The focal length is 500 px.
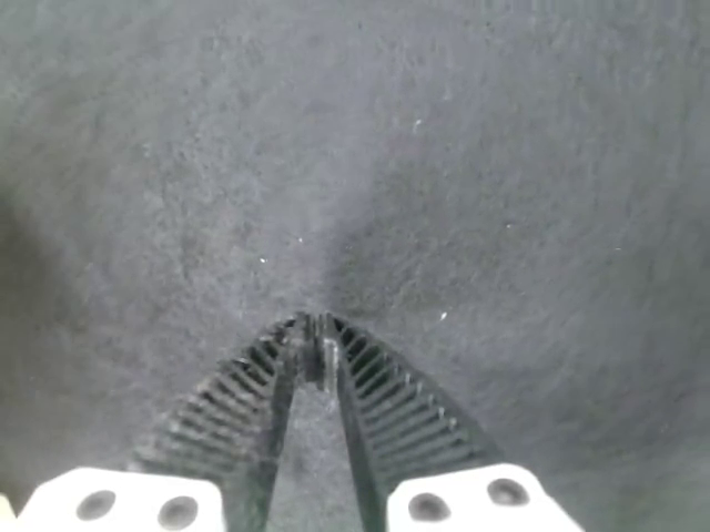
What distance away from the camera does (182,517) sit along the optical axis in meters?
0.073

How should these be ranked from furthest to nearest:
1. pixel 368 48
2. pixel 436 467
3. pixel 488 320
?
pixel 488 320
pixel 368 48
pixel 436 467

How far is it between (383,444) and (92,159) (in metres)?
0.094

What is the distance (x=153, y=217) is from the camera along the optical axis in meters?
0.125

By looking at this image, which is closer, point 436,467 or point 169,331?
point 436,467

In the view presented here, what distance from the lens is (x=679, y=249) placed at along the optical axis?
4.90 inches

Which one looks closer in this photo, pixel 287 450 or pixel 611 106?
pixel 611 106

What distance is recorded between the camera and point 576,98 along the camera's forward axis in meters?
0.113

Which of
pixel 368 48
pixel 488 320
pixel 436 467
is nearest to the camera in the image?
pixel 436 467

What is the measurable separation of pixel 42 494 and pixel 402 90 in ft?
0.329

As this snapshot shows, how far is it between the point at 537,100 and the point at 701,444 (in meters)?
0.110

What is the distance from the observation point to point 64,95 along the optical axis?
0.381ft

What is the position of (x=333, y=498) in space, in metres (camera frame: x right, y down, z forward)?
(-0.004, 0.072, 0.151)

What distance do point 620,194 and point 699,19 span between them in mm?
40

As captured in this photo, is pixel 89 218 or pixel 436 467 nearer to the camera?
pixel 436 467

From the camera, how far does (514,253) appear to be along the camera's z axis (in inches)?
4.94

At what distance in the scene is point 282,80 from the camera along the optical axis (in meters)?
0.114

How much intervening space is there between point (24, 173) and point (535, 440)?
0.495ft

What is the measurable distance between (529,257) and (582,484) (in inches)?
2.90

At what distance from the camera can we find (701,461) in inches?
5.69

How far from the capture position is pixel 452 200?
0.122 metres

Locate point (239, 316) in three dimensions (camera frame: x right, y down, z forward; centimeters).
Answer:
(-2.9, 1.5, 13.3)

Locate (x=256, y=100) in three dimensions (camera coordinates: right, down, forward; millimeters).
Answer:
(-21, -36, 115)
